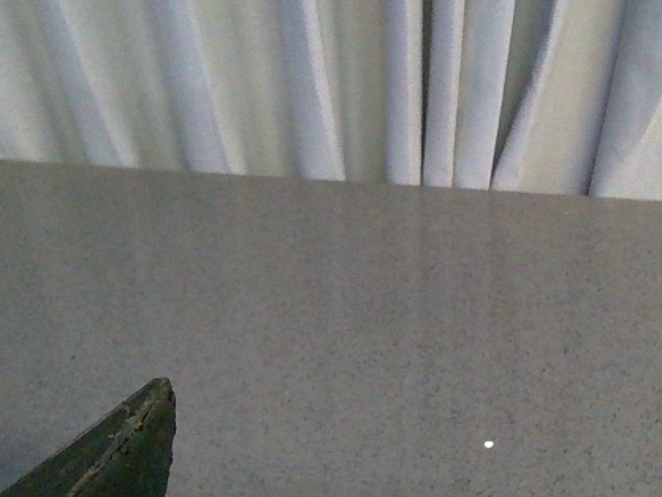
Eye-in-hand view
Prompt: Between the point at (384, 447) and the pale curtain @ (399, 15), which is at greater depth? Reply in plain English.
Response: The pale curtain @ (399, 15) is deeper.

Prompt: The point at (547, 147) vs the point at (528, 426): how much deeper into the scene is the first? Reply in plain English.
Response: Depth difference is 236mm.

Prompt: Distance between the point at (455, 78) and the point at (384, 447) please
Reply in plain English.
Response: Somewhere around 362mm.

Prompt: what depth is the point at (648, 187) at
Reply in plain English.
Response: Roughly 592mm from the viewpoint.

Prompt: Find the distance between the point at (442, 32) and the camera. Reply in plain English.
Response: The depth is 569mm.

